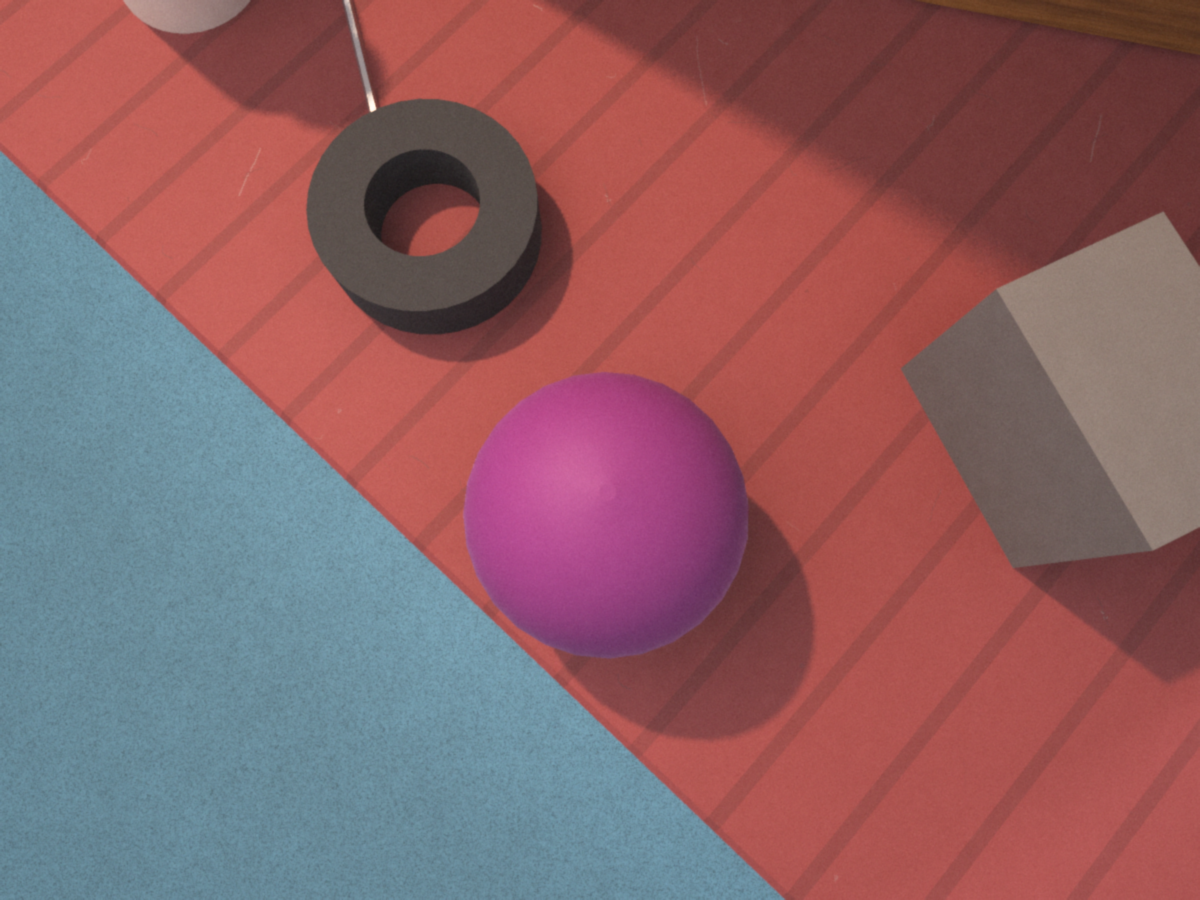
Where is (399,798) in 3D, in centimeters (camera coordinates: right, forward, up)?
(-24.9, 103.6, -43.2)

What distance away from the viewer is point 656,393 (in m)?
0.183

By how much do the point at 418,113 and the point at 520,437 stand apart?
114 mm

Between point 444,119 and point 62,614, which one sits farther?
point 62,614

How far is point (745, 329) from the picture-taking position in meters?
0.243

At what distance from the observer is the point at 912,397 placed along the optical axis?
0.239 metres

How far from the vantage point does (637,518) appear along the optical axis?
0.543ft

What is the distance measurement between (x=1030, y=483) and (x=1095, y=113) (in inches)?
5.23

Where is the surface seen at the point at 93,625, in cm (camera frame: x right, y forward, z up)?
(-65.3, 107.7, -22.6)

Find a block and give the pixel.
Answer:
(1078, 400)

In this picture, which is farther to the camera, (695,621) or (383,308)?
(383,308)

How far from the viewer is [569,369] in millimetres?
240

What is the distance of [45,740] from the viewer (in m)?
1.049

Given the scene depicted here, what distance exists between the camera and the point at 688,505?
0.556 feet

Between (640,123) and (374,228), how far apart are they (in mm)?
87

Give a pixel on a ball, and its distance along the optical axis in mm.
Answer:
[606, 515], 165 mm

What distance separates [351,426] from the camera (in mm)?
237

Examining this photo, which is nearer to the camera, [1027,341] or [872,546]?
[1027,341]

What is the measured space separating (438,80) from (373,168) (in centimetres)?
4.7
